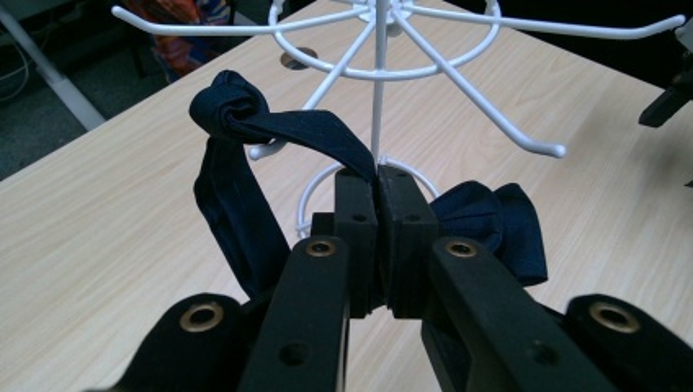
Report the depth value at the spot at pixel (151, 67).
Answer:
1467 mm
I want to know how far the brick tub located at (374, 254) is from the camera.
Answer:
not in this picture
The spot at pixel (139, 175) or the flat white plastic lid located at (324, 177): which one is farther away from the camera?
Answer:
not found
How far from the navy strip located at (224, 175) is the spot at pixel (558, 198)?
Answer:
342 mm
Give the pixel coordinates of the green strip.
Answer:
green strip not visible
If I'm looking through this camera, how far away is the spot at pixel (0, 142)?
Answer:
1280 mm
